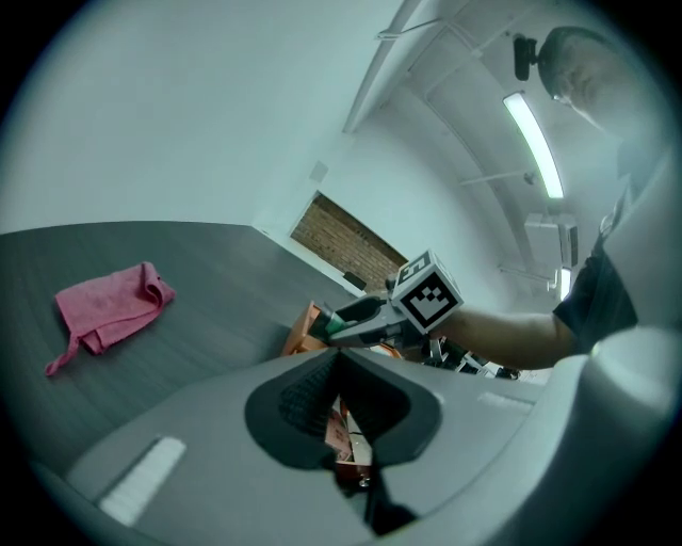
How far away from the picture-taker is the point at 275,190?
1.008 meters

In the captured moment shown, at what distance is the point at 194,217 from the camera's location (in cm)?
43.9

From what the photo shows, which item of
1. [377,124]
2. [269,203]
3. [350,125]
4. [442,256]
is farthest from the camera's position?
[442,256]

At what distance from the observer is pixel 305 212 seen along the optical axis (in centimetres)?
184.7

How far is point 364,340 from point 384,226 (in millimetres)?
1919

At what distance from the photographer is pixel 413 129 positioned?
65.09 inches

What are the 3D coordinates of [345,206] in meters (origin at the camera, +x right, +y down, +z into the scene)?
(0.102, -0.753, 1.803)

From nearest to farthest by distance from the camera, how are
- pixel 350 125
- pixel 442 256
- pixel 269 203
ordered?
pixel 269 203 → pixel 350 125 → pixel 442 256

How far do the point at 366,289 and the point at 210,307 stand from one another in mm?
2095

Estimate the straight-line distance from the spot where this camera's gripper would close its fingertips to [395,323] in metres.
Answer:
0.118

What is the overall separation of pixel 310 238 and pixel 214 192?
1.481 m

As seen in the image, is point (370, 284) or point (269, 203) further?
point (370, 284)

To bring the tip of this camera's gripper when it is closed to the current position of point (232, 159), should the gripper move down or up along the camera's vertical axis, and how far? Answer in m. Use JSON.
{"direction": "up", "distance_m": 0.441}

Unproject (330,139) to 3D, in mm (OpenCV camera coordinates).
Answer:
(-56, -1218, 1249)

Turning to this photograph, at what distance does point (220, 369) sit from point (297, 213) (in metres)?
1.714

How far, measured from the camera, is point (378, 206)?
6.099 feet

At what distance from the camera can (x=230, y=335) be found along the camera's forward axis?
8.57 inches

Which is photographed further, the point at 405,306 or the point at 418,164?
the point at 418,164

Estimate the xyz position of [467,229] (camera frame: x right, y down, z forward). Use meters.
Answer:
(2.092, -0.662, 2.144)

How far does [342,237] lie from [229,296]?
1799 millimetres

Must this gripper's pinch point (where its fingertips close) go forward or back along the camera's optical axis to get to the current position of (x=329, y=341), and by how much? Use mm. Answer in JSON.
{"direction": "forward", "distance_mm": 117}

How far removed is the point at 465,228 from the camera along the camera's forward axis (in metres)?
2.131

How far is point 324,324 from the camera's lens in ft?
0.753

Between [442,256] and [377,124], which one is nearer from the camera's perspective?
[377,124]

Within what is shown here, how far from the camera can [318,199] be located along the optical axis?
72.89 inches

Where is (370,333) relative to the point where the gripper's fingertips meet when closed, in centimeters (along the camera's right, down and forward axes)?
(3.7, 3.2, 10.0)

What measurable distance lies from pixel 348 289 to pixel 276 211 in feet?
3.045
